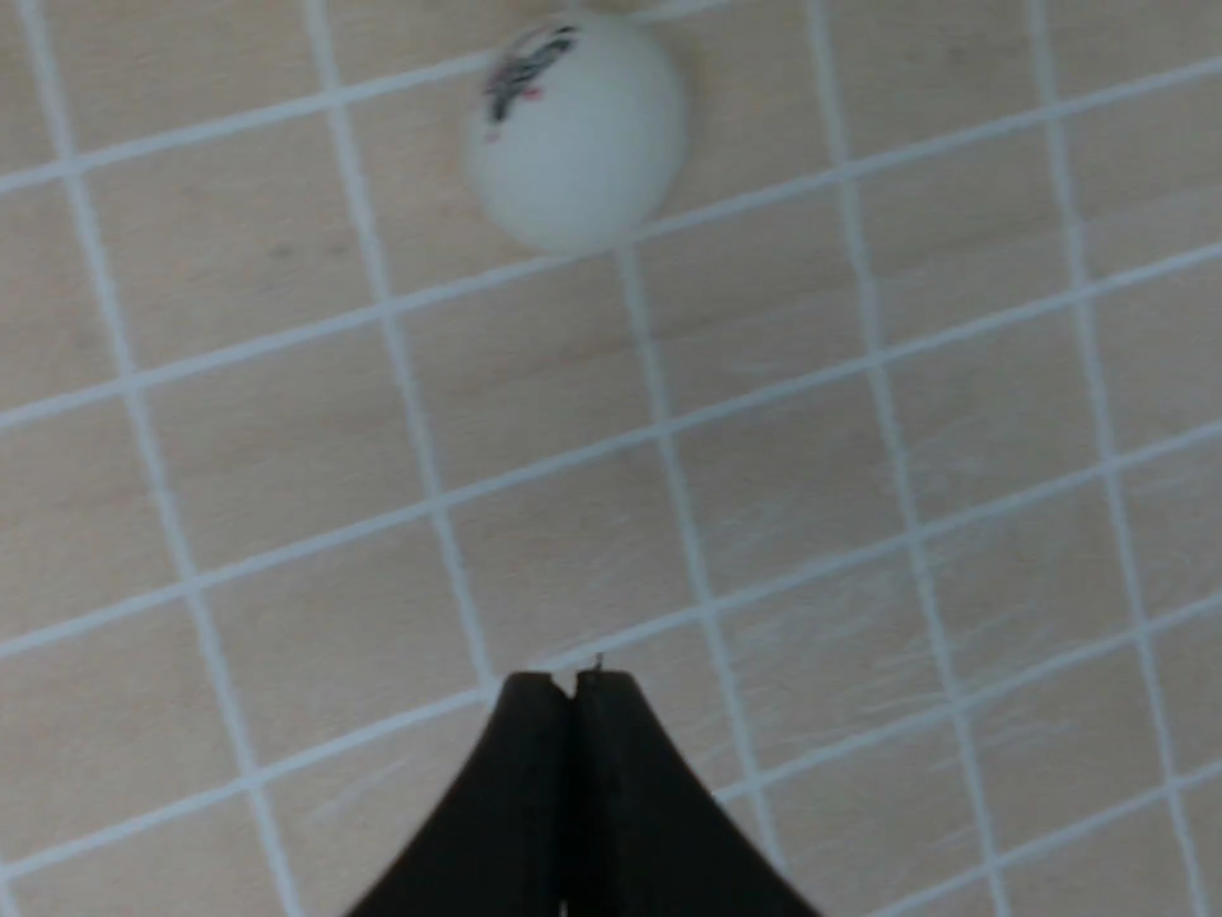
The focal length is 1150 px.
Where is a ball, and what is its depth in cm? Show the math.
Location: (574, 125)
Edge pixels: (482, 85), (672, 180)
Size in pixels = sqrt((672 - 482)^2 + (180 - 85)^2) = 212 px
Actual size: about 3.6 cm
Distance = focal length * actual size / size in pixels = 1150 * 3.6 / 212 = 19.5 cm
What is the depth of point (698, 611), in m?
0.24
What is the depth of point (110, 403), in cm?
21.1
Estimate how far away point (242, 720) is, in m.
0.22
